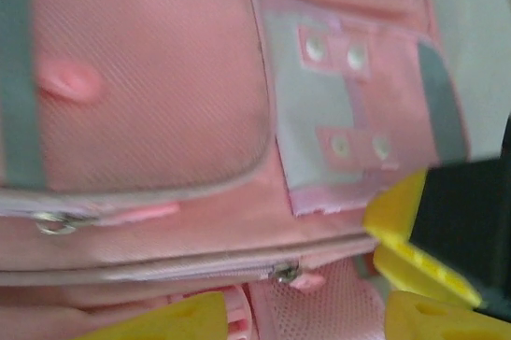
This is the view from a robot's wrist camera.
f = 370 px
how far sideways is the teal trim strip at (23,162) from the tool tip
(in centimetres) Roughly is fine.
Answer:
9 centimetres to the left
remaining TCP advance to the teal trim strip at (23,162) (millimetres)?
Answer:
~35 millimetres
